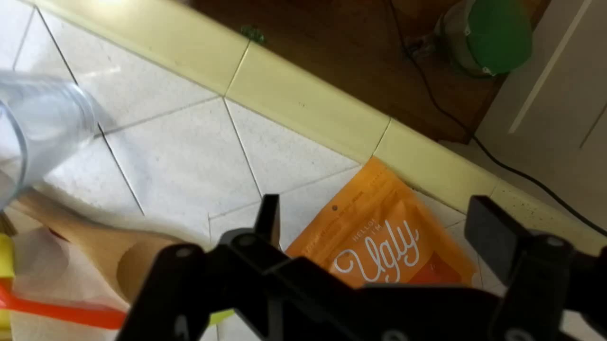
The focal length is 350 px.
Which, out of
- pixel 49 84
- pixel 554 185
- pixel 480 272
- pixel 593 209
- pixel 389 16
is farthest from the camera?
pixel 389 16

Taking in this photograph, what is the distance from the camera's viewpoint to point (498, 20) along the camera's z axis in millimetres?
1047

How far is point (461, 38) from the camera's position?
107.0 cm

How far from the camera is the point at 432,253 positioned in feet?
1.189

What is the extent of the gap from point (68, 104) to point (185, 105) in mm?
86

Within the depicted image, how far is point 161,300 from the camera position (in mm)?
88

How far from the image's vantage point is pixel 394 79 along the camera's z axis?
50.50 inches

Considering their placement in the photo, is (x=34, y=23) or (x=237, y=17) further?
(x=237, y=17)

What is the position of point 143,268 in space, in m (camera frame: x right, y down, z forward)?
(-0.147, 0.088, 0.317)

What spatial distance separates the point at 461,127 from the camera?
54.51 inches

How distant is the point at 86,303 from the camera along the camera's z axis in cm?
32.2

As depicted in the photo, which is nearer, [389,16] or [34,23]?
[34,23]

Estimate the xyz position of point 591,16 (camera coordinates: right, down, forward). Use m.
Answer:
(0.952, -0.519, 1.161)

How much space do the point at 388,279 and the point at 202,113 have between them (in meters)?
0.247

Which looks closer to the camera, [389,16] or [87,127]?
[87,127]

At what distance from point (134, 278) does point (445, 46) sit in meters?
1.218

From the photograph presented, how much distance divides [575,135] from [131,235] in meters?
1.157

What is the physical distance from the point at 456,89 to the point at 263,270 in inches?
55.69

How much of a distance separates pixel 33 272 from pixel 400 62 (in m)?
1.235

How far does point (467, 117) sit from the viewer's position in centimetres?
137.1

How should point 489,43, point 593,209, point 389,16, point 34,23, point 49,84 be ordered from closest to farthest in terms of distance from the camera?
point 49,84
point 34,23
point 593,209
point 489,43
point 389,16

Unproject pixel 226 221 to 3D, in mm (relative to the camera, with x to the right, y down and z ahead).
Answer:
(-78, 50, 346)

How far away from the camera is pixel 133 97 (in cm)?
29.7
